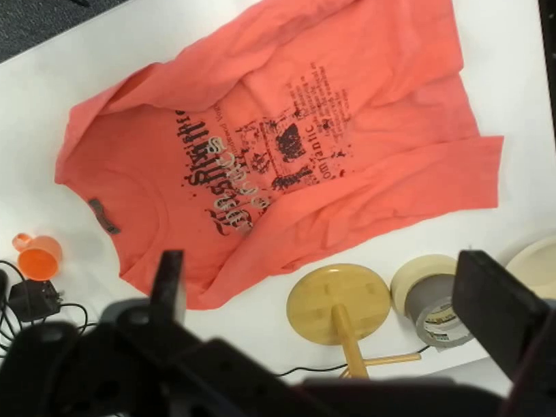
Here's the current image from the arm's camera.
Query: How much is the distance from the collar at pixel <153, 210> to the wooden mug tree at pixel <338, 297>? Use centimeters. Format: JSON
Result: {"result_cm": 32.4}
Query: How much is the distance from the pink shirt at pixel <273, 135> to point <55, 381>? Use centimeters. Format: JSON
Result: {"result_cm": 59.1}
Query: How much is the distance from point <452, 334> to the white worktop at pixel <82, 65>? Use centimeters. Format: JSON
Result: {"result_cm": 64.9}
